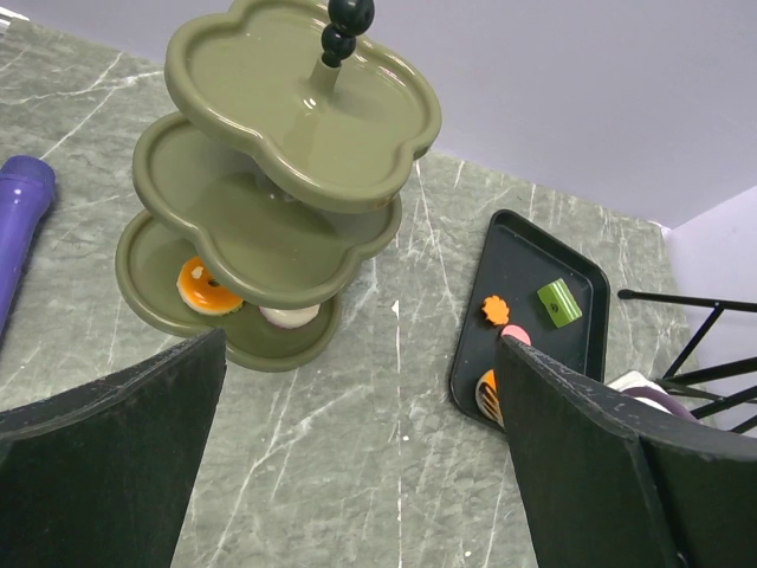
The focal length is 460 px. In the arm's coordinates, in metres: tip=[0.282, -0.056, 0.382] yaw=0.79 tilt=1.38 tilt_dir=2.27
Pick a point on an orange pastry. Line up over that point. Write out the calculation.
Orange pastry: pixel (201, 284)
Spot straight below the gripper: (213, 462)
Gap right in the picture ≈ -0.044 m
Gap up in the picture ≈ 0.166 m
Picture right, in the arm's axes = (cos(yaw), sin(yaw)) = (cos(0.79), sin(0.79)) = (0.704, 0.710)
Picture up, in the arm's axes = (-sin(yaw), cos(yaw)) = (-0.710, 0.704)
Move = gap right * picture right + gap up * picture up = -0.044 * (0.704, 0.710) + 0.166 * (-0.710, 0.704) = (-0.149, 0.086) m
Goal = tip + move = (0.282, -0.056) + (-0.149, 0.086) = (0.133, 0.030) m
Length of the move = sqrt((-0.149)^2 + 0.086^2) = 0.172 m
Lined up to begin with (within 0.02 m)? 0.172 >= 0.02, so no
